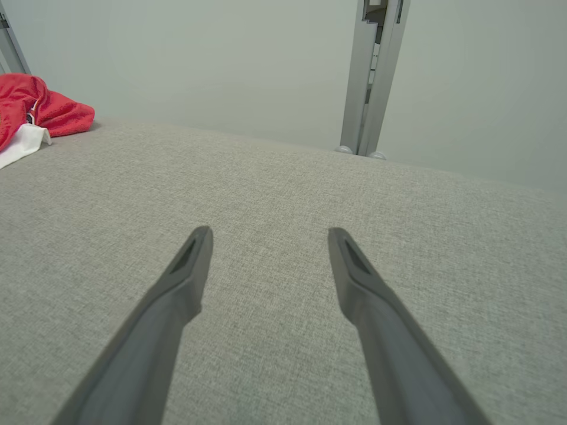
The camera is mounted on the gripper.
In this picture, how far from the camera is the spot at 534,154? Around 52.1 centimeters
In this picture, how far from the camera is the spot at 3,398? Around 12.4 centimeters
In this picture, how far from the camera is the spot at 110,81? Around 74.2 centimeters
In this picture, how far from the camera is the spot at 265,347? Around 14.6 centimeters
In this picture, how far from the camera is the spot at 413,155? Around 59.4 centimeters
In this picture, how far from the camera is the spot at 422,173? Around 30.4 centimeters
